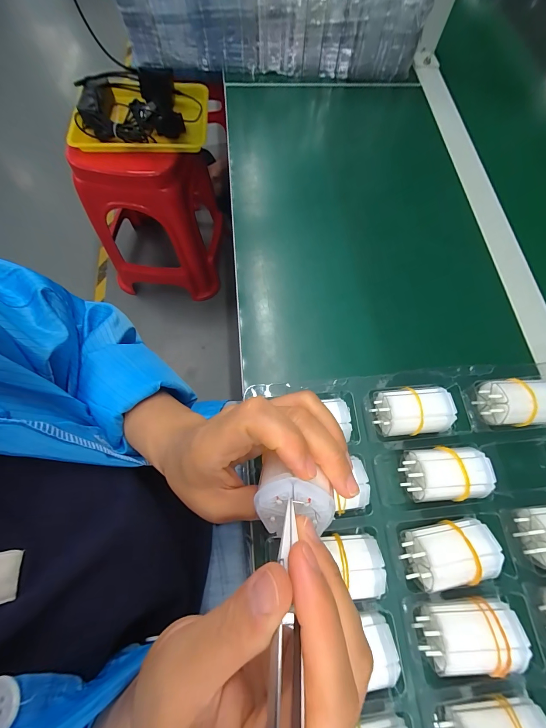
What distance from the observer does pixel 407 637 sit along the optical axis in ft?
0.721

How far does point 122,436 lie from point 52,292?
0.399ft

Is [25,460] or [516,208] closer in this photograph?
[25,460]

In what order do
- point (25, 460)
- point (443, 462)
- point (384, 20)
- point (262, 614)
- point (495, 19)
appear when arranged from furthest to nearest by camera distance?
point (495, 19), point (384, 20), point (443, 462), point (25, 460), point (262, 614)

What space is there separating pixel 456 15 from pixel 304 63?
26.50 inches

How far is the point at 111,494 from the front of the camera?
22.0cm

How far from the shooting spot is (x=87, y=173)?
2.088ft

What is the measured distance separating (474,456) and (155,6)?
50.8cm

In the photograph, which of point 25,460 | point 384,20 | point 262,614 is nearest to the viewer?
point 262,614

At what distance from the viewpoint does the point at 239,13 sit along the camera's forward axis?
31.7 centimetres

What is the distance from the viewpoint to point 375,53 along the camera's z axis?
412 millimetres

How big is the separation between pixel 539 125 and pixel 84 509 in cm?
143.3

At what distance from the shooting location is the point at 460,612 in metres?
0.202

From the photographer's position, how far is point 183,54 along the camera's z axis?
0.353 m

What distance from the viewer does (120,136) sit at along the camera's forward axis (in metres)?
0.598

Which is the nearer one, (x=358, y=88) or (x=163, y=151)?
(x=358, y=88)

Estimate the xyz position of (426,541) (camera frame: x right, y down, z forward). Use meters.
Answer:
(0.111, 0.128, 0.213)

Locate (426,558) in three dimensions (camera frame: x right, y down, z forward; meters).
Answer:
(0.108, 0.137, 0.207)

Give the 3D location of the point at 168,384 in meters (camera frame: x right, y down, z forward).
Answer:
(-0.092, 0.019, 0.265)

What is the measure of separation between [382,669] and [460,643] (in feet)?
0.180

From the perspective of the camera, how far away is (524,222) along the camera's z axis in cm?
106.9

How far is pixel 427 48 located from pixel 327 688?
70.8 centimetres
